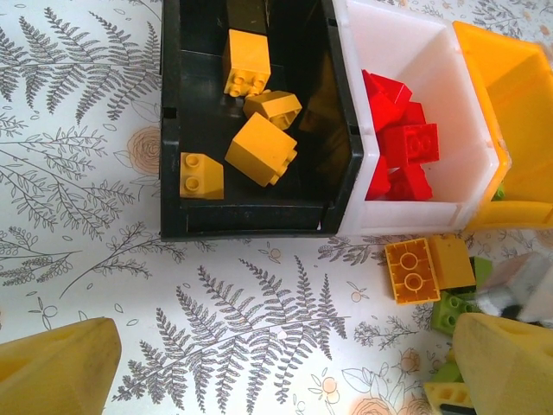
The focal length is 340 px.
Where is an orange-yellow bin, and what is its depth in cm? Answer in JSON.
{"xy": [518, 104], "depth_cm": 34.7}
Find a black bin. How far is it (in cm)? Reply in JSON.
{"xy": [174, 130], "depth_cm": 17.2}
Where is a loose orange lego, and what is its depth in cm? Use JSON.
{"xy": [423, 271], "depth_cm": 26.1}
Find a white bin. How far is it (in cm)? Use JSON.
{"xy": [406, 52], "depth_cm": 30.9}
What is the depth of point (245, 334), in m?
0.23
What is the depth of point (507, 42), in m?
0.32
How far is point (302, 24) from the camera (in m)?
0.27
